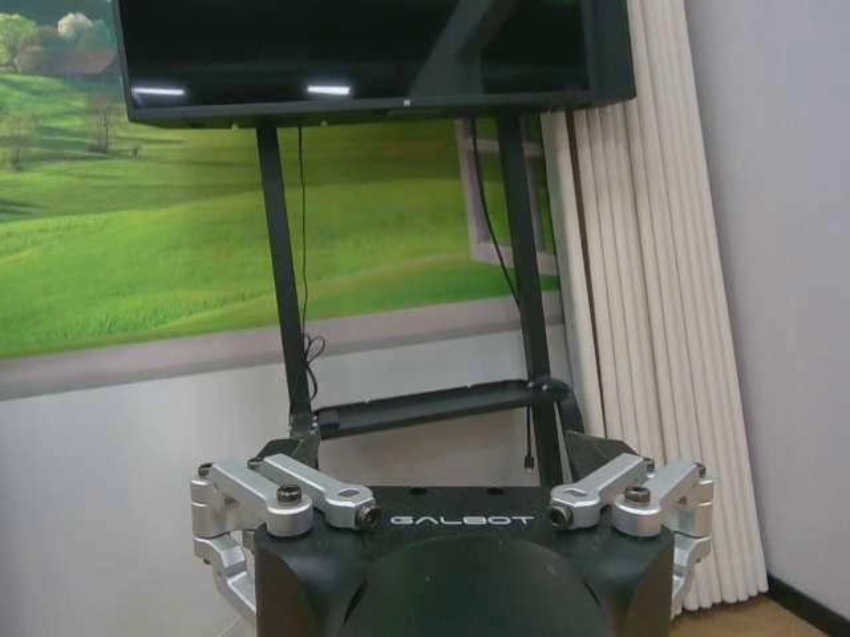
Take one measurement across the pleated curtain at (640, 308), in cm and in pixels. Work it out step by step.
True size ≈ 36.3 cm
Edge pixels: (572, 318), (726, 296)
Size in pixels = √((726 - 572)² + (318 - 296)²) = 156 px
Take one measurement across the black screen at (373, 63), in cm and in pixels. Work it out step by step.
True size ≈ 94.9 cm
Edge pixels: (122, 63), (632, 63)
Size in pixels = 632 - 122 = 510 px
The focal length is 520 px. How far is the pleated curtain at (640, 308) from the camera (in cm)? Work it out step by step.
Distance from the camera = focal length × true size / size in pixels = 520 × 36.3 / 156 = 121.0 cm
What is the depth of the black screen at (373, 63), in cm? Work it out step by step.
Distance from the camera = focal length × true size / size in pixels = 520 × 94.9 / 510 = 96.8 cm
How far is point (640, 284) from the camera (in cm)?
114.5
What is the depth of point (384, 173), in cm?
119.4
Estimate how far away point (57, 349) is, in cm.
108.8
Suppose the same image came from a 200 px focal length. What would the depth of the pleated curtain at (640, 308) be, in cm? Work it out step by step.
Distance from the camera = focal length × true size / size in pixels = 200 × 36.3 / 156 = 46.5 cm
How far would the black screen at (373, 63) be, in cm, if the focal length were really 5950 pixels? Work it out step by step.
Distance from the camera = focal length × true size / size in pixels = 5950 × 94.9 / 510 = 1107.2 cm
